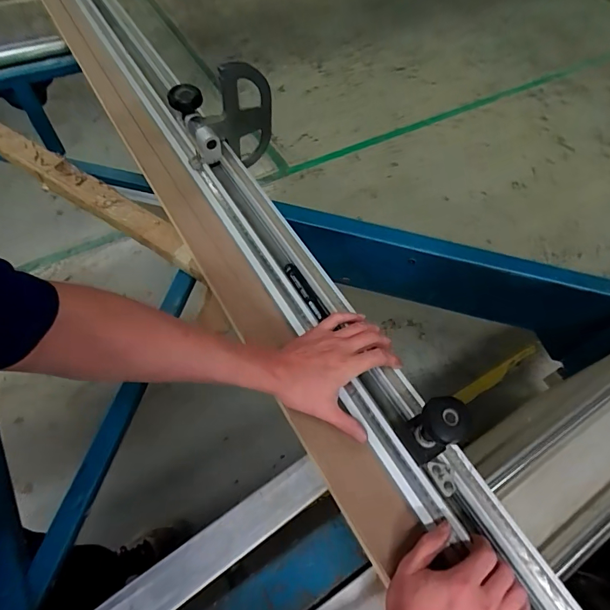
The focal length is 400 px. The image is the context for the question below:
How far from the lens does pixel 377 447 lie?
479mm

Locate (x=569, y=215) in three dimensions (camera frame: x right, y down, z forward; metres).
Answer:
(1.289, -0.436, 1.973)

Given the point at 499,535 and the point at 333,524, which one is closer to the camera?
the point at 499,535

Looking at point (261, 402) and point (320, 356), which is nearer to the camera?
point (320, 356)

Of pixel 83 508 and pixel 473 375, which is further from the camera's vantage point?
pixel 473 375

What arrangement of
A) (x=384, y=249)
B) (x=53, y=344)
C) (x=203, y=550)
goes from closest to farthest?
(x=53, y=344) < (x=203, y=550) < (x=384, y=249)

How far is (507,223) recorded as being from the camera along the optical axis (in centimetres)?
199.0

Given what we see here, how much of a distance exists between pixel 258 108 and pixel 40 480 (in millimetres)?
1408

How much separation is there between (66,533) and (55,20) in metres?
1.209

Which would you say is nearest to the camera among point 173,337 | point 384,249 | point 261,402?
point 173,337

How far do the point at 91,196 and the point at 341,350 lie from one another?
0.581 m

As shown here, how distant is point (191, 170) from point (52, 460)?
1228 mm

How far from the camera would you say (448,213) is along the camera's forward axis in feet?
6.681

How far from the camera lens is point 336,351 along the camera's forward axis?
0.495 m

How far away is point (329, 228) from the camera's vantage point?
1152 millimetres

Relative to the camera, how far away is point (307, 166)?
7.095 feet

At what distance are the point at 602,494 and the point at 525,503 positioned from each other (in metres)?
0.119

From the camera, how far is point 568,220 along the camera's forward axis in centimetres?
196.2

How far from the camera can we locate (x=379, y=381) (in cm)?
50.9

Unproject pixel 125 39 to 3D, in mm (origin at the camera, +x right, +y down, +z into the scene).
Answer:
(-423, -625, 953)

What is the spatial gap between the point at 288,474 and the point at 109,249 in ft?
5.311

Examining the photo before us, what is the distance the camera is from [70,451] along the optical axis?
1413 mm

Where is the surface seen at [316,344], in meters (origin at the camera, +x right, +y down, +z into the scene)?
(0.014, 0.049, 0.503)
